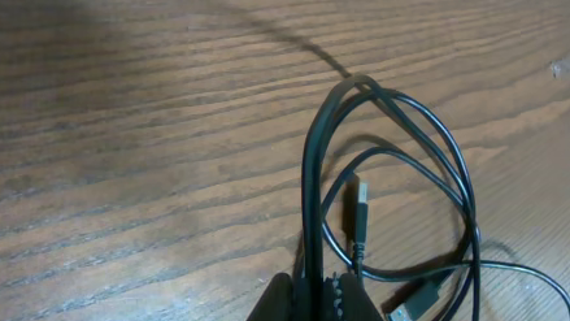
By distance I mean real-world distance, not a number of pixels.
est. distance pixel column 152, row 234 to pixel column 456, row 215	20 cm
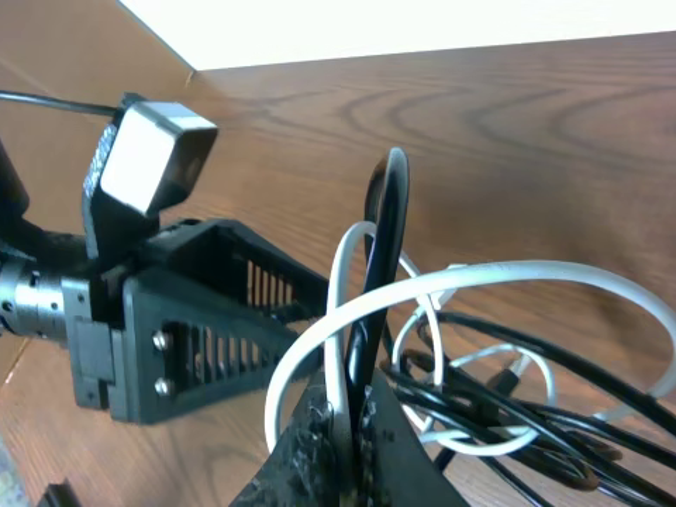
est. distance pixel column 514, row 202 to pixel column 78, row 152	84 cm
